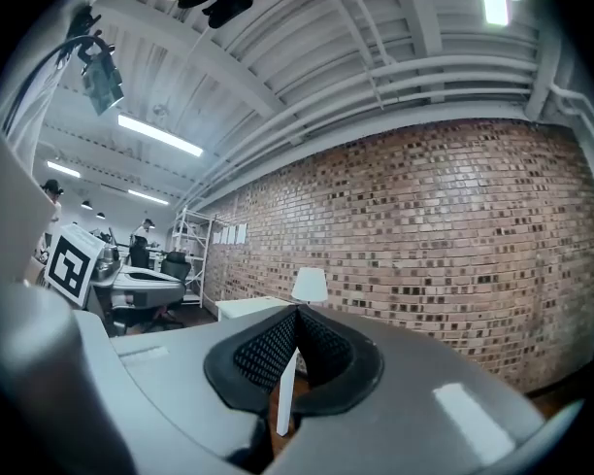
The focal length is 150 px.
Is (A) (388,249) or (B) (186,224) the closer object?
(A) (388,249)

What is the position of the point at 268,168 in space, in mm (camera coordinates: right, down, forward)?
(-422, -1014, 2002)

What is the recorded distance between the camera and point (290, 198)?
161.7cm

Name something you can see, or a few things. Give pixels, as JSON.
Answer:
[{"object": "table leg", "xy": [286, 397]}]

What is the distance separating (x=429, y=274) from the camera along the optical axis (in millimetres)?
749

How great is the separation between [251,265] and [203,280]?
1647mm

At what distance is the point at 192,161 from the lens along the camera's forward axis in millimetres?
2519

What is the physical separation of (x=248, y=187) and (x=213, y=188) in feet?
5.58

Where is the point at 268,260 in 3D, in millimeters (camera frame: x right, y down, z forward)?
(-325, 265, 1628)

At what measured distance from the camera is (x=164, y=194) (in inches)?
157.22

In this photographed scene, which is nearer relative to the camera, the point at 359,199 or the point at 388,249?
the point at 388,249

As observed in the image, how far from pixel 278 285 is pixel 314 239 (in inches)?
24.42

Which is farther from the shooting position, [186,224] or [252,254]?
[186,224]

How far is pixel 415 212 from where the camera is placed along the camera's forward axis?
86.7 cm

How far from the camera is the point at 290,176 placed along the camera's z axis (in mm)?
1697

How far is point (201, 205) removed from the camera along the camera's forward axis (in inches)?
144.67

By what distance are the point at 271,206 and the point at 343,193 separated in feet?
3.01

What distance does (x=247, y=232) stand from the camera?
1.98 metres
